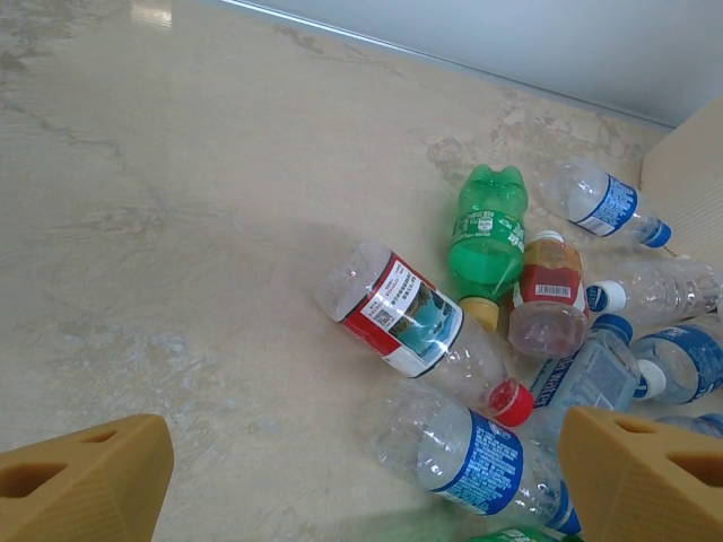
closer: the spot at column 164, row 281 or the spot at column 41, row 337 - The spot at column 41, row 337
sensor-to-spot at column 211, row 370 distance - 0.28 m
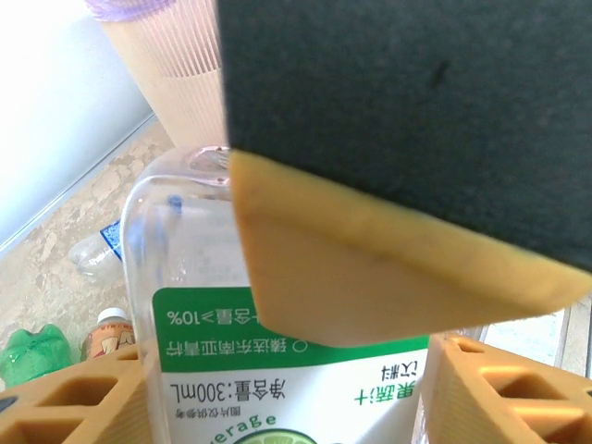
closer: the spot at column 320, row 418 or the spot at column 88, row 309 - The spot at column 320, row 418
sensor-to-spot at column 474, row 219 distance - 0.03 m
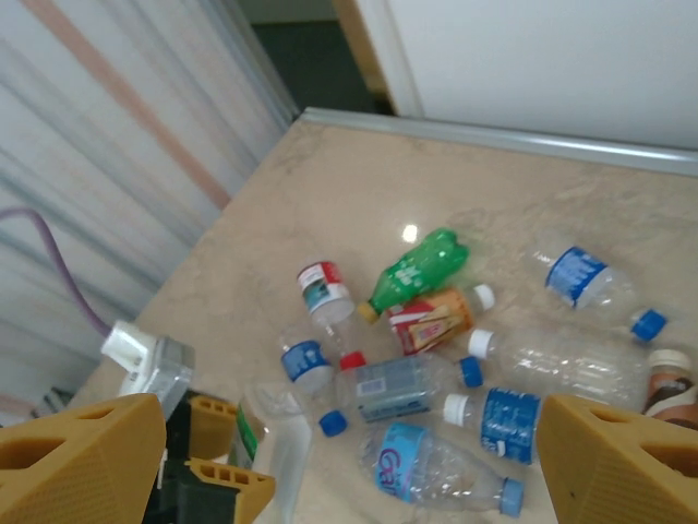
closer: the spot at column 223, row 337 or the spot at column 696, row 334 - The spot at column 696, row 334
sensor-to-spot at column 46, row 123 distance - 0.65 m
